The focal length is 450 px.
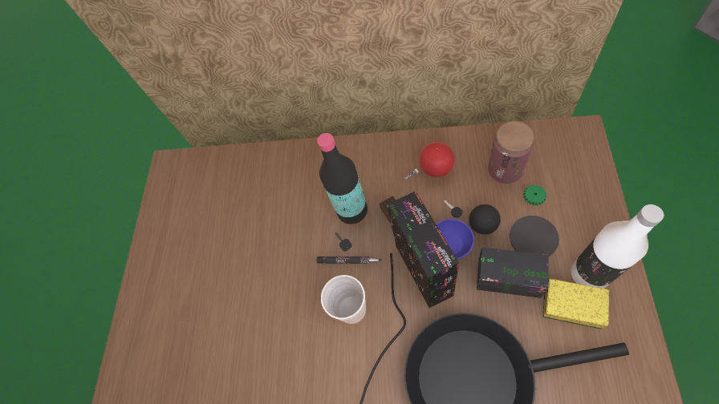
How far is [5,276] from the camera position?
208.1cm

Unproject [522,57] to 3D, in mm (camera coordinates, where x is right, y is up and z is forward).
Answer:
(408, 362, 1124)

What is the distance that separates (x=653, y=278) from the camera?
1.658m

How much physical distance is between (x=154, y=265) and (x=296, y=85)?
0.590 metres

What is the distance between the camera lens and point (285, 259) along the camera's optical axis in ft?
3.459

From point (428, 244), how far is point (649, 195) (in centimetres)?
145.7

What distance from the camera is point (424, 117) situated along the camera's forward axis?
134.6cm

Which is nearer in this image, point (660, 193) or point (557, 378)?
point (557, 378)

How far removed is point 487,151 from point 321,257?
0.480m

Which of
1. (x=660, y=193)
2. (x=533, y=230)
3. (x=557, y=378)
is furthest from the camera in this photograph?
(x=660, y=193)

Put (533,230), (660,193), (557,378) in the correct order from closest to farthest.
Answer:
1. (557,378)
2. (533,230)
3. (660,193)

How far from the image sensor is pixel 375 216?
1069 millimetres

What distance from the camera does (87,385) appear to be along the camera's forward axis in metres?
1.796

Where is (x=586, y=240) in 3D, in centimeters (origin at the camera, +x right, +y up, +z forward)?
(48.9, -8.2, 97.0)

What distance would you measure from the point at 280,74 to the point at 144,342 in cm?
73.0

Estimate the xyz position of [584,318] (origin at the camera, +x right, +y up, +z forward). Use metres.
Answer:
(0.434, -0.225, 0.867)

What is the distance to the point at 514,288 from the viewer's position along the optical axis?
0.905 m

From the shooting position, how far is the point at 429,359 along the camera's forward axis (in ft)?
2.973

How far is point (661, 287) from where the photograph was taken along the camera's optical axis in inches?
64.60

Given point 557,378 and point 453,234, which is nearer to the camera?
point 557,378

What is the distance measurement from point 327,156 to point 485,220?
37.1 cm

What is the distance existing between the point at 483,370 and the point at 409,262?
0.834 ft

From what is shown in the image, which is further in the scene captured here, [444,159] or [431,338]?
[444,159]
